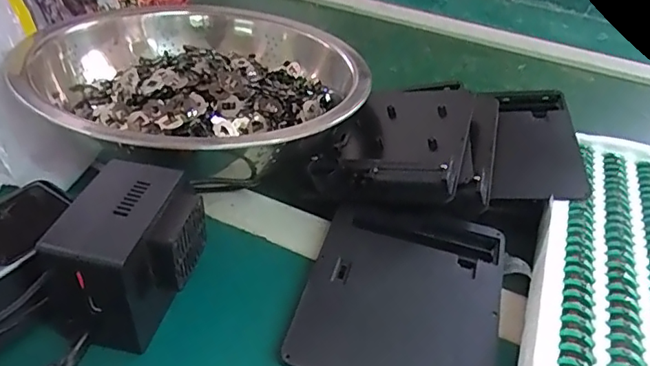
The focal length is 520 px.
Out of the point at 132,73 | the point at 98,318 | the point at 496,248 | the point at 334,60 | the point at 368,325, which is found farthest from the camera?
the point at 334,60

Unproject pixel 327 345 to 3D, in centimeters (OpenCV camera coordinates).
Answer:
(0.1, 8.7, 28.2)

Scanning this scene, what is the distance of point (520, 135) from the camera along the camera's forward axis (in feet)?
1.34

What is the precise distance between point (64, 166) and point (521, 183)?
33.3 cm

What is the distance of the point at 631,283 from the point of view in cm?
31.0

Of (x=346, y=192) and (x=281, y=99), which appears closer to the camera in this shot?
(x=346, y=192)

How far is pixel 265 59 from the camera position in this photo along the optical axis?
0.52 meters

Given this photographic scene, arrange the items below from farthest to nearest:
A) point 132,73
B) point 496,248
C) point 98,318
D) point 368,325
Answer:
point 132,73, point 496,248, point 368,325, point 98,318

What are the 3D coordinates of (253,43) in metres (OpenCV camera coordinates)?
(-0.070, -0.136, 0.508)

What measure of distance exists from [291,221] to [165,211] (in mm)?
121

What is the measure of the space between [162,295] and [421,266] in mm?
155

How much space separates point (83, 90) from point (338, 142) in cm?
23.5

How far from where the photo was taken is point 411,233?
34.5 cm

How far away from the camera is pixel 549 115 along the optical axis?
16.74 inches

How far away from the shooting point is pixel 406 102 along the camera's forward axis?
1.417ft

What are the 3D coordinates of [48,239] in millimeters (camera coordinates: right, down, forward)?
(-129, 26, 244)

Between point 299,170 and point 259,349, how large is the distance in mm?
136

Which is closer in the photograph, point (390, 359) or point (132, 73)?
point (390, 359)

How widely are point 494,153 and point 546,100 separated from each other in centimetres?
9.3

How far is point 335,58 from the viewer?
439 mm

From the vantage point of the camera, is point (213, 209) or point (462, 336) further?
point (213, 209)

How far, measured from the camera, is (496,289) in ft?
1.04

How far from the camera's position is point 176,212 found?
0.27 meters
